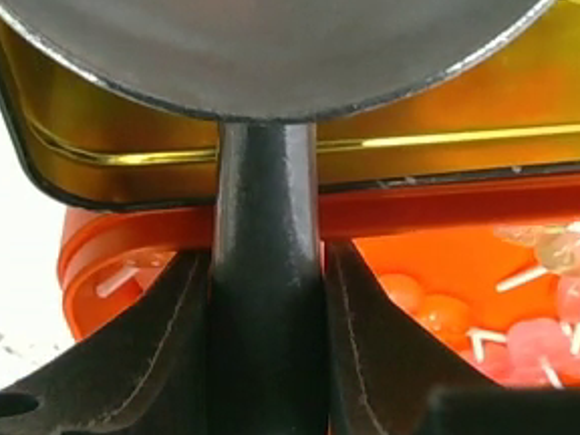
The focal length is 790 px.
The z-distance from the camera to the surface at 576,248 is 228 mm.
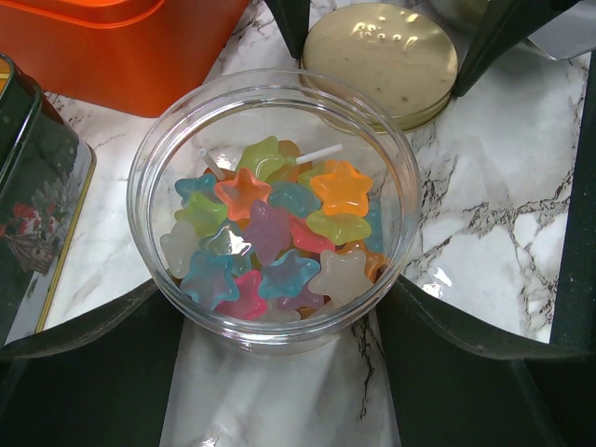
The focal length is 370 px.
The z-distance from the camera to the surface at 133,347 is 91 mm.
